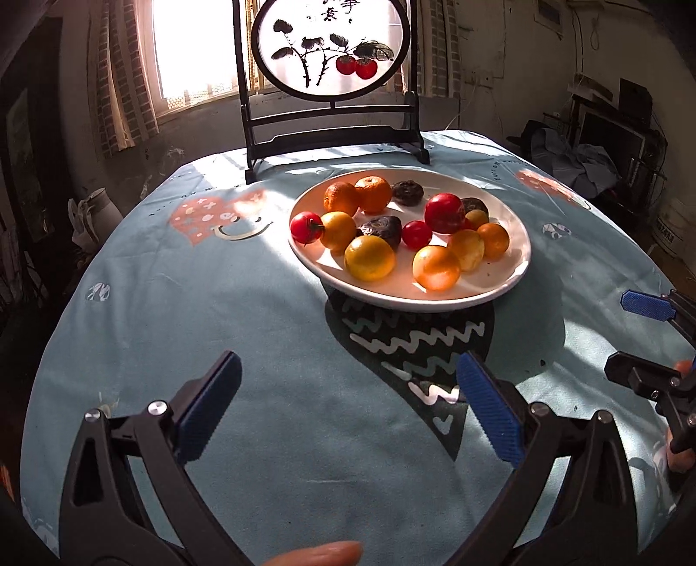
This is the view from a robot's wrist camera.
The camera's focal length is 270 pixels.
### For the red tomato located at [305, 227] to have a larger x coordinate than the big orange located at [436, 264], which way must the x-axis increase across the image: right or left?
Left.

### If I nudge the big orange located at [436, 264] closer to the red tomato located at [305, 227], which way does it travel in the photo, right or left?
Left.

